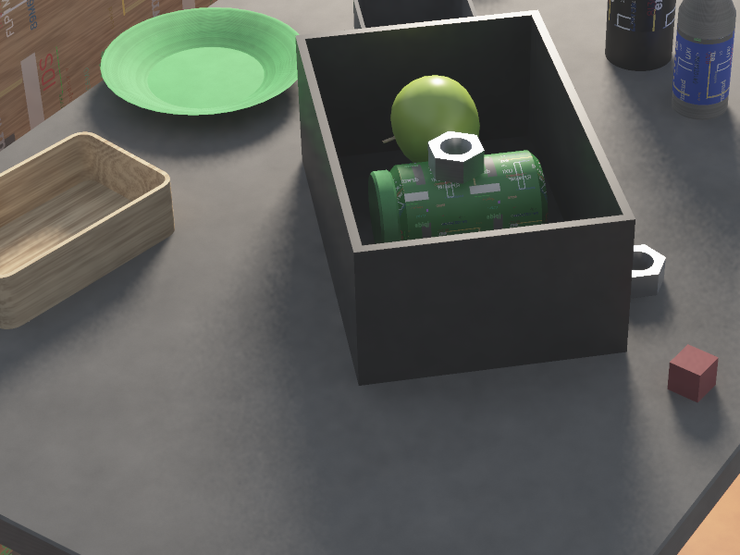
Question: Could you figure out which of the block seen at (692, 373) and the plate seen at (202, 61) is farther away?
Answer: The plate

Question: What's the z-distance of the nut seen at (455, 157) from the camera (m)? A rough figure will do.
Answer: 1.5 meters

Question: Tell me the distance from the viewpoint to the jar seen at (457, 205). Give it in m. A rough figure will do.
Answer: 1.6 meters

Question: How far into the scene is pixel (526, 357), counting from the camera (m)? A rough figure will do.
Answer: 1.5 meters

Question: Need depth of pixel (679, 67) from the camera. Give it in m. A rough figure will do.
Answer: 1.7 meters

Question: Which of pixel (279, 86) and pixel (216, 550) is the camera farther from?
Answer: Pixel (279, 86)

Question: Report the depth value at pixel (609, 18). Give it in m. A rough figure will do.
Answer: 1.8 meters

Question: Find the distance between the block seen at (692, 373) and the jar seen at (457, 205). Give it in m. A rough figure will do.
Answer: 0.2 meters

